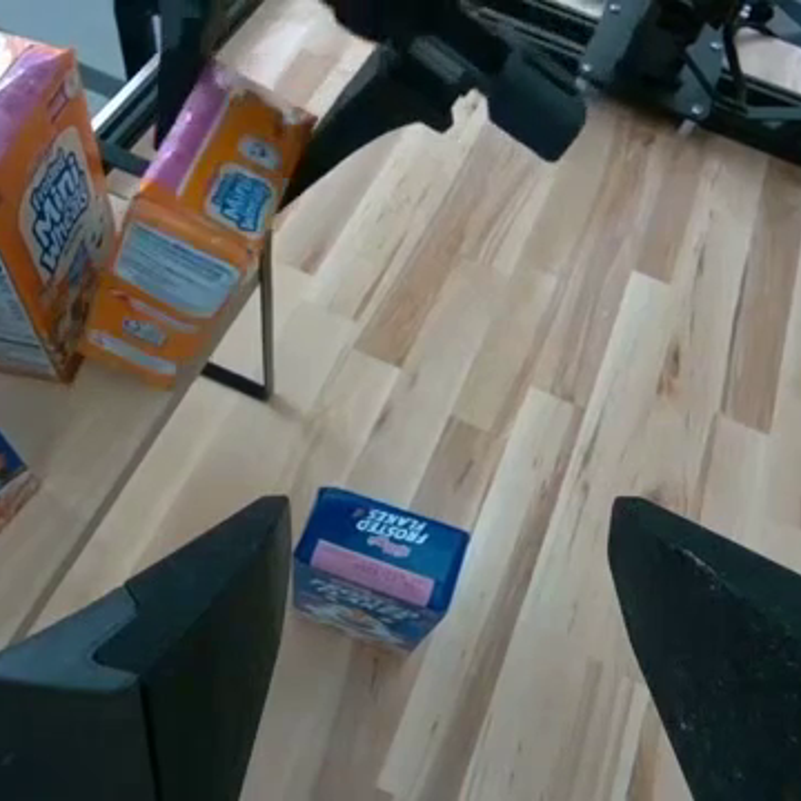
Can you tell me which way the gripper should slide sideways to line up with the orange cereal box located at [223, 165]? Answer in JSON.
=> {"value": "left"}
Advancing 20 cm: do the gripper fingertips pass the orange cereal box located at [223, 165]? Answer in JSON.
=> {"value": true}
